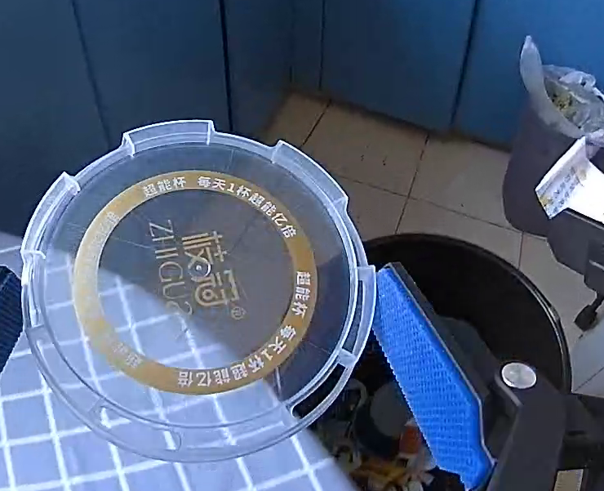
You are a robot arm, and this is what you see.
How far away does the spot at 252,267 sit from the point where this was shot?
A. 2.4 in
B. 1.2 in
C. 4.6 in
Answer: C.
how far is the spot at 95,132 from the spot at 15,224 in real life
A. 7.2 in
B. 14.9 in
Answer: A.
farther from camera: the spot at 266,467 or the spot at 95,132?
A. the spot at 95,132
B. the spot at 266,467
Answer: A.
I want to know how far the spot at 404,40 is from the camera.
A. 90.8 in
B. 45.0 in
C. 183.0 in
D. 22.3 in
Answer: B.
